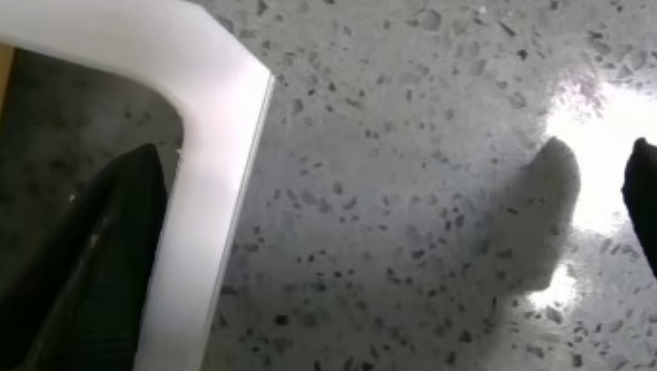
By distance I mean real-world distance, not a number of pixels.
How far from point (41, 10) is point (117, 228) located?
0.125 ft

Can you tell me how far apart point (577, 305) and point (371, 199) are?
0.056m

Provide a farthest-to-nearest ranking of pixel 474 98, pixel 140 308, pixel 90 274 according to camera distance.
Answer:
1. pixel 474 98
2. pixel 140 308
3. pixel 90 274

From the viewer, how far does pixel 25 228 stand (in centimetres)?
14.4

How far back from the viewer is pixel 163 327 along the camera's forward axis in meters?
0.109

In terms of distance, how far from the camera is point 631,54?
0.140 m

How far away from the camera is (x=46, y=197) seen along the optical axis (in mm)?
143

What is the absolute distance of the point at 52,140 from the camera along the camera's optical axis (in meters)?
0.142

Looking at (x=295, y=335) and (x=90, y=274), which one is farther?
(x=295, y=335)

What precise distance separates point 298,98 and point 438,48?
0.034 metres

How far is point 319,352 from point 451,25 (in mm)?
82

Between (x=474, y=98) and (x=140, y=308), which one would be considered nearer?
(x=140, y=308)

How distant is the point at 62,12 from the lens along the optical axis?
0.100 metres

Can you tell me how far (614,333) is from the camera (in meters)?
0.146

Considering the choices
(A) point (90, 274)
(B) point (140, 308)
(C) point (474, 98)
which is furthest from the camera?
(C) point (474, 98)

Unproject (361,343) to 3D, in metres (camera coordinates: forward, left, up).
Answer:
(0.146, -0.008, -0.037)

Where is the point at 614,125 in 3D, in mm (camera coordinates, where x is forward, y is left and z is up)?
(142, -67, 14)

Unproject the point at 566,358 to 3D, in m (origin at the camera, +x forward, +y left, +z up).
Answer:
(0.146, -0.058, -0.042)

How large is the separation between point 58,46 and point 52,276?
38 mm

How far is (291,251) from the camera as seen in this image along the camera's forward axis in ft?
0.473

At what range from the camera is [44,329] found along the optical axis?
0.078m

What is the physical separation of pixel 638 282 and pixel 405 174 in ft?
0.203
